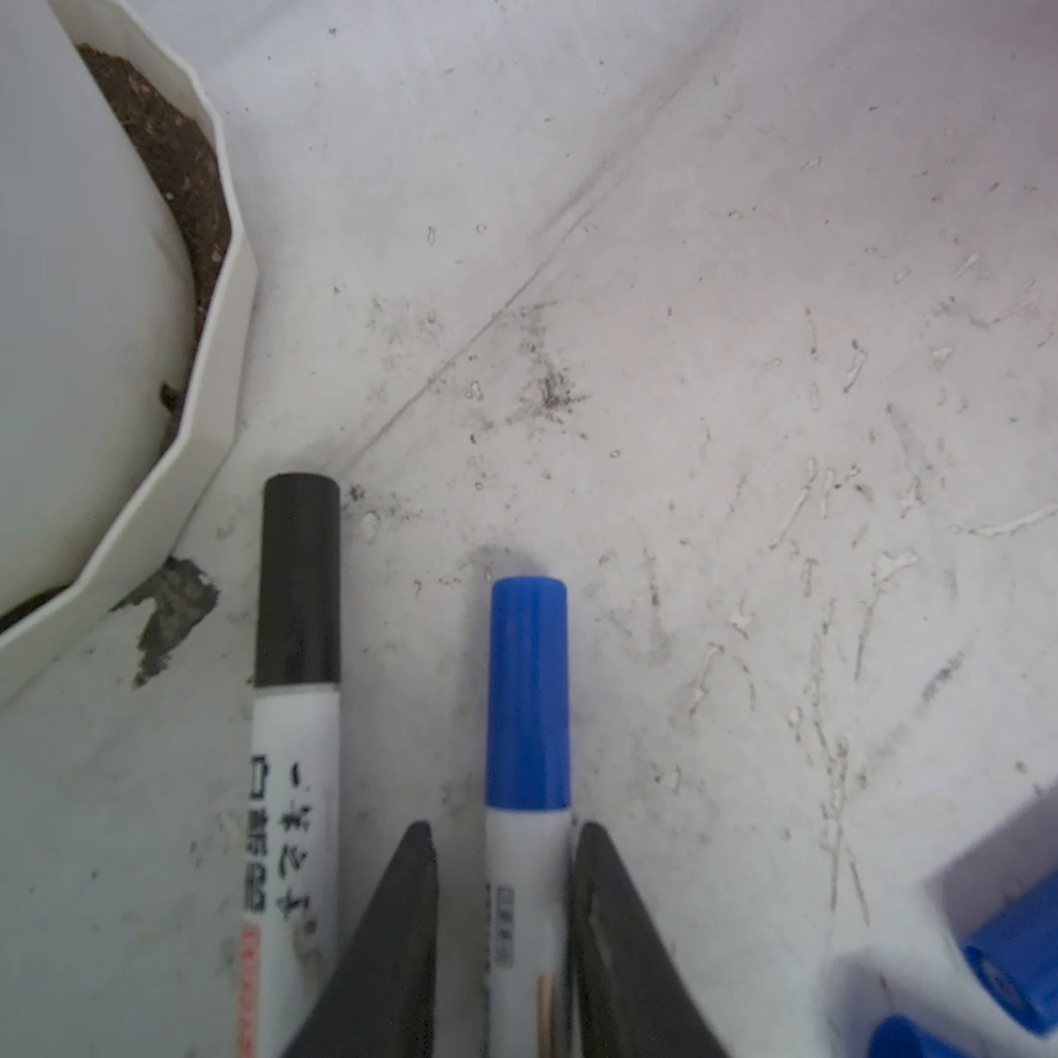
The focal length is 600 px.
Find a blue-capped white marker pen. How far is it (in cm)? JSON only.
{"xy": [530, 817], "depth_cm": 9.1}
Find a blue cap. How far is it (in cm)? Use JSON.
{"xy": [530, 600], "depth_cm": 9.9}
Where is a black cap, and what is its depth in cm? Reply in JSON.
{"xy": [301, 497], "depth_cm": 10.3}
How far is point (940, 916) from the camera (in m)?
0.10
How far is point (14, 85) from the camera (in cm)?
7.4
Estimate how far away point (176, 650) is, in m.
0.11
